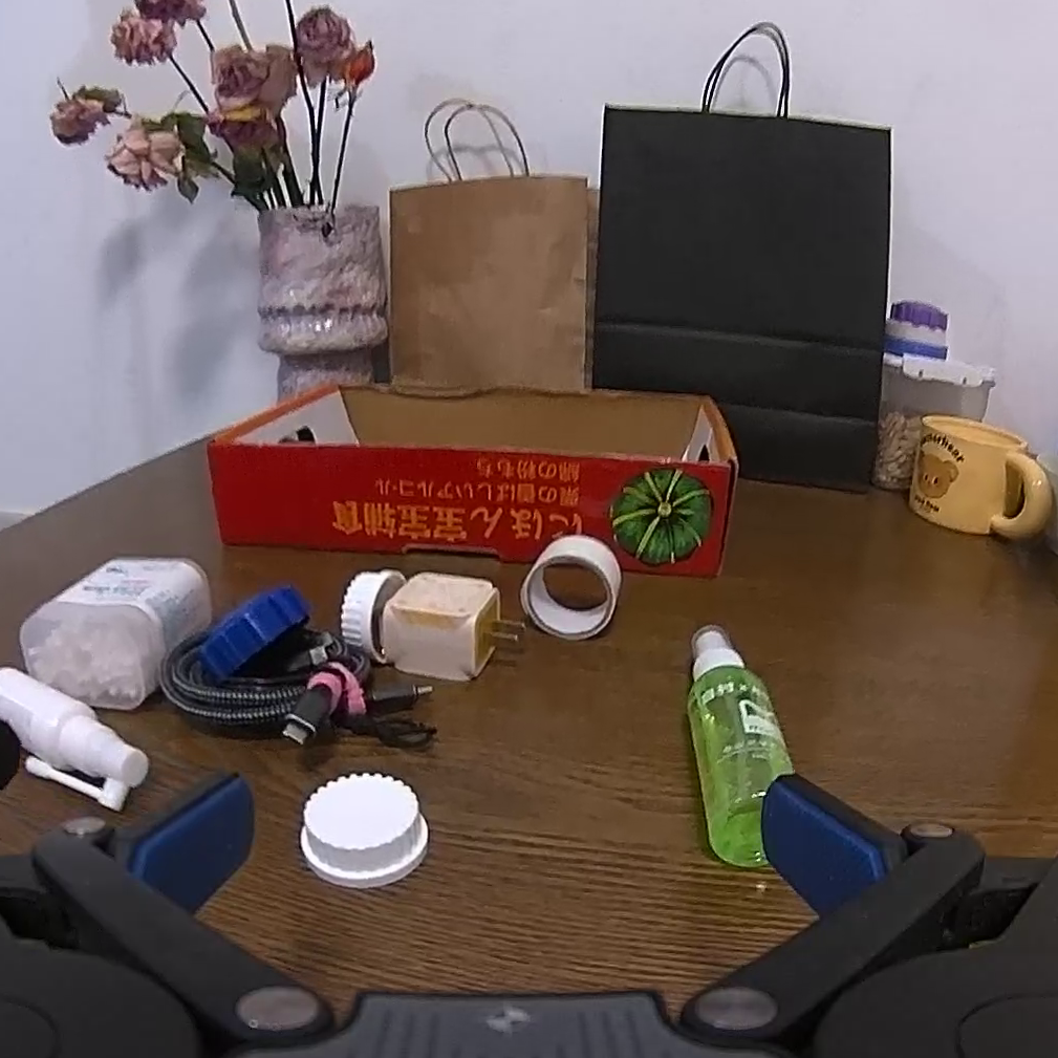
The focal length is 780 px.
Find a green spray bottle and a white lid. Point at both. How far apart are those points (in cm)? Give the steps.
Green spray bottle: pixel (735, 752), depth ≈ 24.7 cm
White lid: pixel (365, 830), depth ≈ 23.1 cm
Gap in the image plane ≈ 12.1 cm
Depth gap = 24.7 − 23.1 = 1.6 cm
Straight-line distance = √(gap in the image plane² + depth gap²) = √(12.1² + 1.6²) = 12.2 cm
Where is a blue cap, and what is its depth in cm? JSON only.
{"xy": [254, 630], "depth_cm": 30.6}
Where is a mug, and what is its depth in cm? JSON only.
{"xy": [971, 490], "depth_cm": 53.6}
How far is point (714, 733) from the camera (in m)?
0.263
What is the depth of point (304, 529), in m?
0.485
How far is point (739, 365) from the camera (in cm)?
63.1
